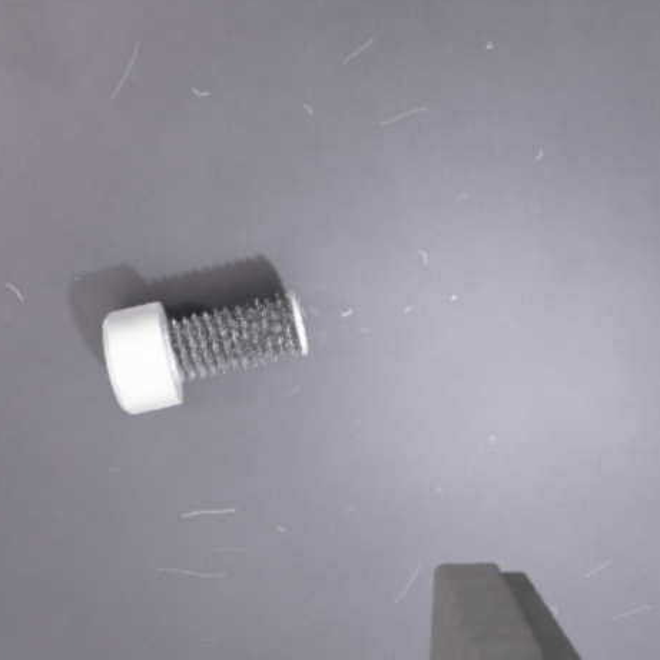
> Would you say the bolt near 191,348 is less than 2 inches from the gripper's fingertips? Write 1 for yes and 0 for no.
0
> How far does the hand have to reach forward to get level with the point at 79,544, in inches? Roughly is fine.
5 inches
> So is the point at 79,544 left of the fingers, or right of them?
left
